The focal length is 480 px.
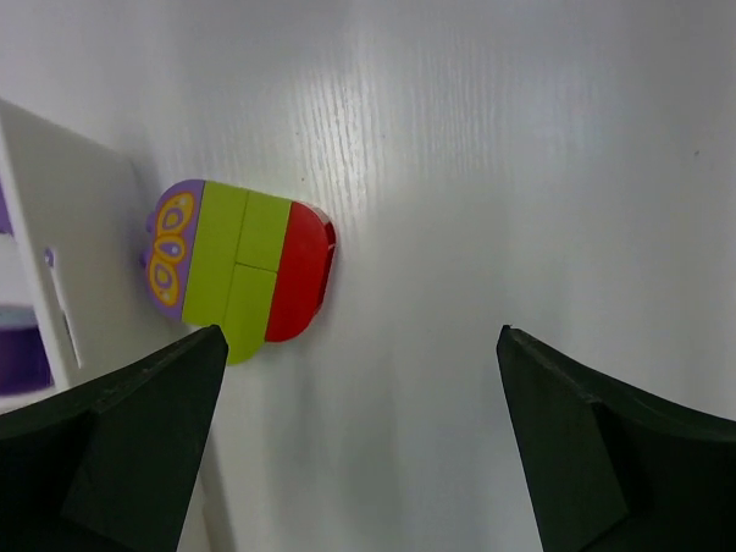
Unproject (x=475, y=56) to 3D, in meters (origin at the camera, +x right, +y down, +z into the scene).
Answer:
(0.050, -0.103, 0.223)

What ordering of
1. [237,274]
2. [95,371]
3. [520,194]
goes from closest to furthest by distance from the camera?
1. [95,371]
2. [237,274]
3. [520,194]

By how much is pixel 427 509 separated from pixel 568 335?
11.9 cm

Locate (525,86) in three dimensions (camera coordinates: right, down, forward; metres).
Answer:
(0.074, -0.089, 0.223)

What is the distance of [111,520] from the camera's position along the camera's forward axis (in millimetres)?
89

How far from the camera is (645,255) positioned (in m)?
0.23

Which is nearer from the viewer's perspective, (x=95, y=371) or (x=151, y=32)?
(x=95, y=371)

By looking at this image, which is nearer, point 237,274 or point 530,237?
point 237,274

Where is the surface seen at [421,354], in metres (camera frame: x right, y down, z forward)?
(0.027, 0.040, 0.242)

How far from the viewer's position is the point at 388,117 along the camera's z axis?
0.23 metres

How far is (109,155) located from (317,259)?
105mm

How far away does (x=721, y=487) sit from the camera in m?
0.05

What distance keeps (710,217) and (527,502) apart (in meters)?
0.17

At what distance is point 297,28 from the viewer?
224 millimetres

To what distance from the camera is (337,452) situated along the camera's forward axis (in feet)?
0.82

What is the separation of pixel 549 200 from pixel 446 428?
0.13 m

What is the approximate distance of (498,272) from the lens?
23.5 cm

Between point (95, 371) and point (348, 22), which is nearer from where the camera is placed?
point (95, 371)

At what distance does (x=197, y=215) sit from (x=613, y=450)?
18.1cm

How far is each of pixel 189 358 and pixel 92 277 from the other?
8.1 cm

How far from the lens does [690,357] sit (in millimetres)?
236

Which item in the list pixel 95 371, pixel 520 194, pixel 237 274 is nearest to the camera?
pixel 95 371

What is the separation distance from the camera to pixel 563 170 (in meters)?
0.23
